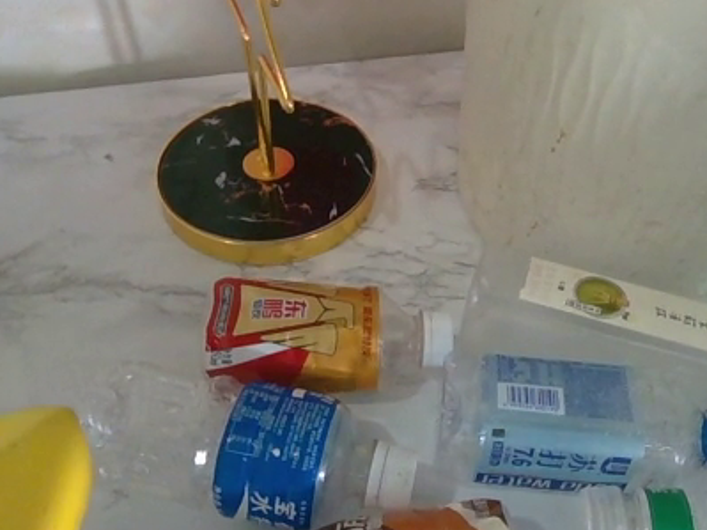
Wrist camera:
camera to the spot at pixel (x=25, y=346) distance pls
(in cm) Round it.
42 cm.
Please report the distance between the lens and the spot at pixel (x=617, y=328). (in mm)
360 mm.
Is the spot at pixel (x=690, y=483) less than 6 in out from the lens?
Nope.
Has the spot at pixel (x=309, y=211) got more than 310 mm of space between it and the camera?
Yep.
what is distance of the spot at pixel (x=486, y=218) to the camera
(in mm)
462 mm.
